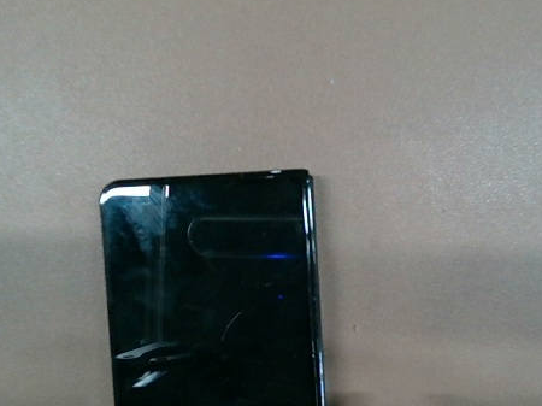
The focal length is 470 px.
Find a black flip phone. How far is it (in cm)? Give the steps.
Position in the image: (210, 254)
Opposite edges: (113, 361), (321, 349)
Size in pixels = √((321 − 113)² + (361 − 349)²) = 208 px
True size ≈ 6.9 cm
Distance = focal length × true size / size in pixels = 470 × 6.9 / 208 = 15.6 cm
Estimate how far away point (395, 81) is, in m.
0.16
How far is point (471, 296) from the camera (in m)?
0.17
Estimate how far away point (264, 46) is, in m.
0.16
